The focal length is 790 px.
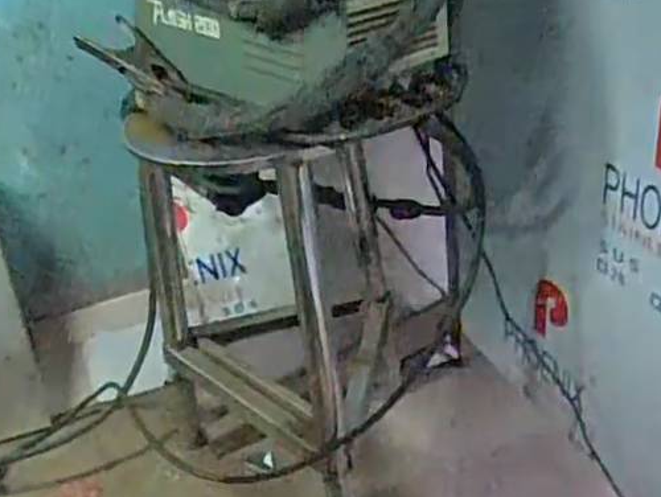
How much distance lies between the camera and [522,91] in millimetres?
824

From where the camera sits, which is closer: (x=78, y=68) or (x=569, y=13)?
(x=569, y=13)

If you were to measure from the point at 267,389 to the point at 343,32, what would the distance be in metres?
0.526

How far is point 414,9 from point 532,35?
157 mm

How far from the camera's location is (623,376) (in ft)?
3.042

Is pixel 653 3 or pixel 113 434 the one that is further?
pixel 113 434

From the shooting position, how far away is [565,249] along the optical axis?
101.5cm

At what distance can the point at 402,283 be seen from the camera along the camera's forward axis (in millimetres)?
1311

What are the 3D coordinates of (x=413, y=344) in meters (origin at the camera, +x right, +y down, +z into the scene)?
(0.137, 0.161, 1.350)

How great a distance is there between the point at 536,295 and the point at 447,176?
243 mm

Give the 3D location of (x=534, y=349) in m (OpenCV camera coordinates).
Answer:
(0.276, 0.137, 1.102)

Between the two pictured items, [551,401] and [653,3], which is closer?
[653,3]

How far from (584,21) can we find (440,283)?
52.3cm

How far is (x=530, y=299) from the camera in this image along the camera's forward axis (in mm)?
1064

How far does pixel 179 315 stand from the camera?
3.690 feet

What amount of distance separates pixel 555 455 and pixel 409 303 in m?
0.337

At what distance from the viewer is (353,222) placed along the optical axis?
1.217 metres

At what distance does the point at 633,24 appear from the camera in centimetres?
77.3

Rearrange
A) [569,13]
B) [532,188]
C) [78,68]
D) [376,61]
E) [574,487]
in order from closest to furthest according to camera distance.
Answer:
1. [376,61]
2. [569,13]
3. [532,188]
4. [574,487]
5. [78,68]

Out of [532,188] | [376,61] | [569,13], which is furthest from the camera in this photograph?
[532,188]

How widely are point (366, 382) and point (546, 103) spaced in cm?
59.9

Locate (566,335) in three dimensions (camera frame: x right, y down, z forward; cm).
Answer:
(29.3, 10.8, 101.5)

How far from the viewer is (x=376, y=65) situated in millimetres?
717
